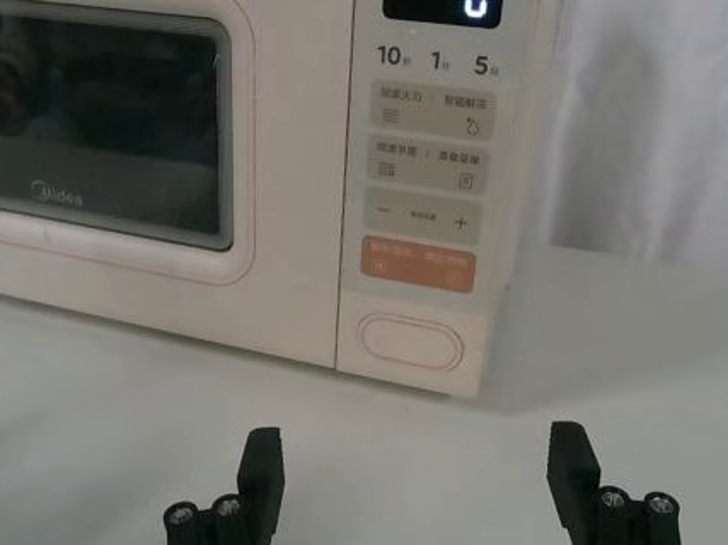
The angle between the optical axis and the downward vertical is 62 deg.
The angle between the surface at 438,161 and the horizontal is 89 deg.
